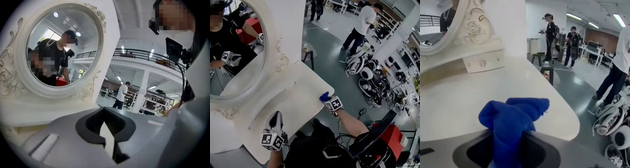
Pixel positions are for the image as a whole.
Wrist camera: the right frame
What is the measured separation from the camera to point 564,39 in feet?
11.02

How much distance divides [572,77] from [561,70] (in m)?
0.47

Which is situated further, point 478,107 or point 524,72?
point 524,72

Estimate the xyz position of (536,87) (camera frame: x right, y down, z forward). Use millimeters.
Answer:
(33, 10, 211)

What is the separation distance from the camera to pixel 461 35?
0.836ft

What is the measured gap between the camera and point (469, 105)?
14.6cm

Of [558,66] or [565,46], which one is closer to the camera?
[558,66]

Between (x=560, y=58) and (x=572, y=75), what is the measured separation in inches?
59.97

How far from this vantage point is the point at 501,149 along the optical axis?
64 mm

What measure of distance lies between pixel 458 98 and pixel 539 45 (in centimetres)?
373.1

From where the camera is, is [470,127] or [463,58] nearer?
[470,127]

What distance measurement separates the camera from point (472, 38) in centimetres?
28.5

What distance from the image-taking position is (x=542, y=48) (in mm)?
3434

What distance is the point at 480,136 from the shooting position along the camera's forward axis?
59mm

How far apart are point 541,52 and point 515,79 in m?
3.70

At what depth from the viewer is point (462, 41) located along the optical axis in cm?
27.4

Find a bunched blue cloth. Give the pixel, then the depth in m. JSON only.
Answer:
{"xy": [512, 128], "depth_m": 0.074}

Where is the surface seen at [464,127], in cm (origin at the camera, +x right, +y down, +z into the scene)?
(-11.5, 8.5, 10.0)
